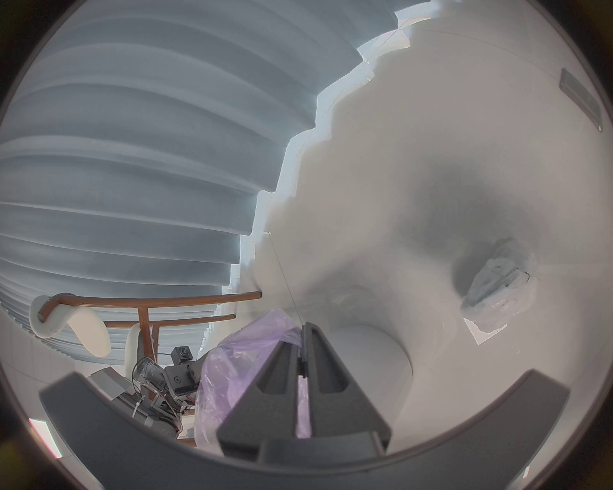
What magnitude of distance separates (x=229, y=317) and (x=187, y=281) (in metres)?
0.275

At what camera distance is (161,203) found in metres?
0.382

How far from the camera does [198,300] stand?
43.6 centimetres

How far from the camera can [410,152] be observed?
0.761 ft

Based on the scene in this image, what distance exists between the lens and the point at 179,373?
6.76 inches

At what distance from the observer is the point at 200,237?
577 millimetres

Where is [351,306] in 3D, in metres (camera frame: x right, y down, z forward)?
(0.088, 0.117, 0.301)

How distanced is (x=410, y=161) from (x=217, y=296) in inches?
24.21

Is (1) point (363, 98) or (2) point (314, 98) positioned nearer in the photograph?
(1) point (363, 98)

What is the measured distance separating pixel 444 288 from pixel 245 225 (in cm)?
58.3

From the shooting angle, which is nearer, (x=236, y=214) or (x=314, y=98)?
(x=314, y=98)

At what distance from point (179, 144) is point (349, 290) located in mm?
505

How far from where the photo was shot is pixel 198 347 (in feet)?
5.447

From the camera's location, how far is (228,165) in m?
0.381

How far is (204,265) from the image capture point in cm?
70.0

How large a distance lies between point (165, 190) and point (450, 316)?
71.1cm

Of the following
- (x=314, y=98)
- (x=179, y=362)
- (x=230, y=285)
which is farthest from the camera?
(x=230, y=285)

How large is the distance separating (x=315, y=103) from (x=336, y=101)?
62 mm

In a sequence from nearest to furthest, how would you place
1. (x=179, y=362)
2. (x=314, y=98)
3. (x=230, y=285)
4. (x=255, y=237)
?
(x=179, y=362)
(x=314, y=98)
(x=255, y=237)
(x=230, y=285)

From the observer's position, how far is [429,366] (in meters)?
0.176

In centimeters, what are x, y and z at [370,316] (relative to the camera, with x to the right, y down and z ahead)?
(11.5, 12.6, 27.0)

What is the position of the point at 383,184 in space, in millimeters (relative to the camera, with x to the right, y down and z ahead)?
(141, -111, 272)

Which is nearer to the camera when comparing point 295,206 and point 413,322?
point 413,322
